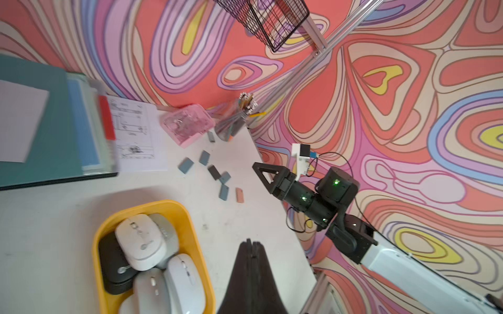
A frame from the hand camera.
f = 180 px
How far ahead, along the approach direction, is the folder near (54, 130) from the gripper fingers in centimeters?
24.0
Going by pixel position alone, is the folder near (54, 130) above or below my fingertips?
above
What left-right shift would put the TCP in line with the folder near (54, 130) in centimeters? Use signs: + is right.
-35.9
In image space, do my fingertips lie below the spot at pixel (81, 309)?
no
